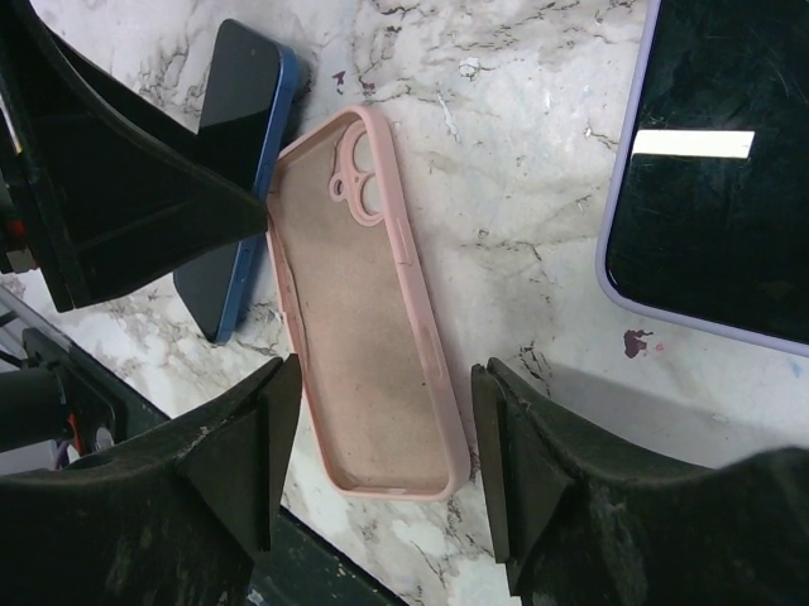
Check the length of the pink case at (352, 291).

about 153 mm

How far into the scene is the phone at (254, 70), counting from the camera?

about 208 mm

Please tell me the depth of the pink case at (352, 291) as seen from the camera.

about 206 mm

